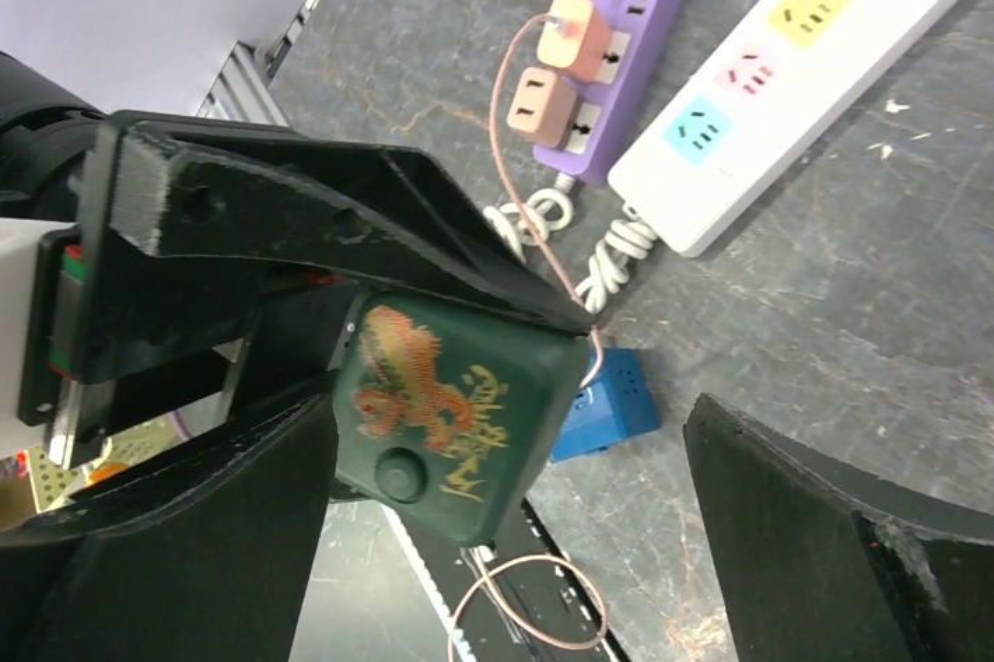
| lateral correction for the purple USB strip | right |
